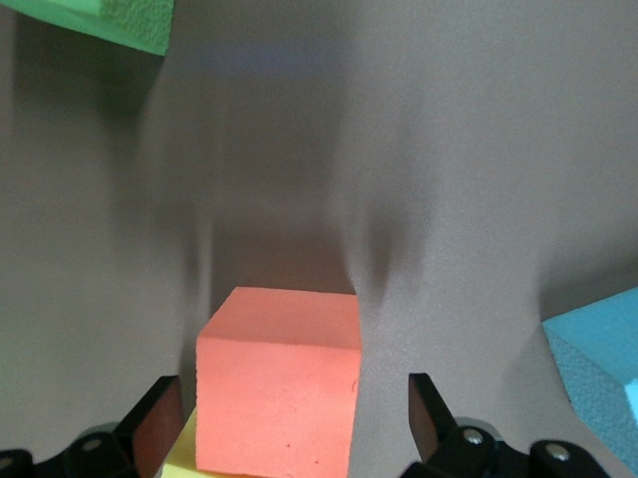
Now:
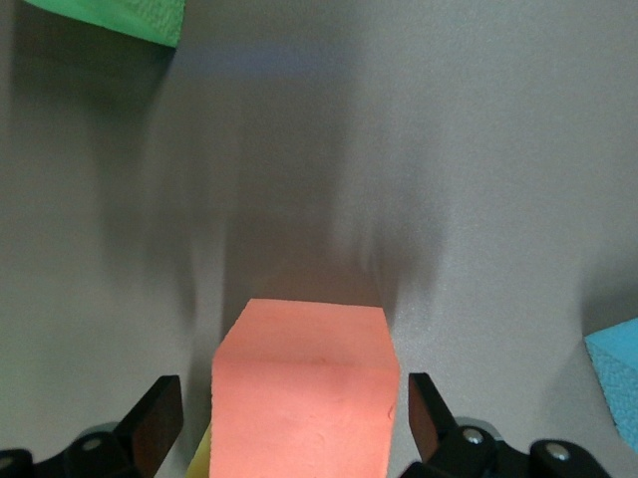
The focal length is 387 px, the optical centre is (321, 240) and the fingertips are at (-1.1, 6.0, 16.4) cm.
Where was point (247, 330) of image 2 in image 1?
[230, 313]
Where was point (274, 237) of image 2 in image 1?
[259, 229]
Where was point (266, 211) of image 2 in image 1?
[252, 205]
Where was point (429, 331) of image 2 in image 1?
[399, 316]
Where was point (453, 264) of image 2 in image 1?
[421, 255]
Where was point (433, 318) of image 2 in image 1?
[403, 304]
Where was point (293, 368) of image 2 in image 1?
[267, 347]
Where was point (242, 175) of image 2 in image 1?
[229, 171]
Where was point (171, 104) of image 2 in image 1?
[162, 107]
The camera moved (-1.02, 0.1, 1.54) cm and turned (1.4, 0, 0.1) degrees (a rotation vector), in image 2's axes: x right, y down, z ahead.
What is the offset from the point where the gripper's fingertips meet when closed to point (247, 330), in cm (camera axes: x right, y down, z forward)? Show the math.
Match in image 1: (230, 313)
Lens distortion: small
Without the rotation = (230, 313) rotated by (-1.4, 0, -0.1) degrees = (230, 323)
Parallax in x = 230 - 247 = -17 px
Pixels from centre = 230 - 321 = -91 px
Depth = (focal length × move right - pixels from centre × move ahead) / parallax = (387 × (-1.02) - (-91) × 1.54) / (-17) = (-394.74 - (-140.14)) / (-17) = -254.6 / (-17) = 15.0 cm
Right of the camera = (x - centre x) × depth / focal length = (247 - 321) × 15.0 / 387 = -2.9 cm
Down from the camera = (y - centre y) × depth / focal length = (330 - 240) × 15.0 / 387 = 3.5 cm
From the fingertips = (right, down, depth) - fingertips = (-2.9, 3.5, 15.0) - (-1.1, 6.0, 16.4) = (-1.8, -2.5, -1.4) cm
Between the fingers? no
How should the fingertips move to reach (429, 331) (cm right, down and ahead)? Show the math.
Match in image 1: (399, 316)
Lens distortion: small
Without the rotation = (399, 316) rotated by (-1.4, 0, -0.1) degrees = (400, 326)
Parallax in x = 400 - 429 = -29 px
Pixels from centre = 400 - 321 = 79 px
Depth = (focal length × move right - pixels from centre × move ahead) / parallax = (387 × (-1.02) - 79 × 1.54) / (-29) = (-394.74 - 121.66) / (-29) = -516.4 / (-29) = 17.8 cm
Right of the camera = (x - centre x) × depth / focal length = (429 - 321) × 17.8 / 387 = 5.0 cm
Down from the camera = (y - centre y) × depth / focal length = (331 - 240) × 17.8 / 387 = 4.2 cm
From the fingertips = (right, down, depth) - fingertips = (5.0, 4.2, 17.8) - (-1.1, 6.0, 16.4) = (6.1, -1.8, 1.4) cm
Between the fingers? no
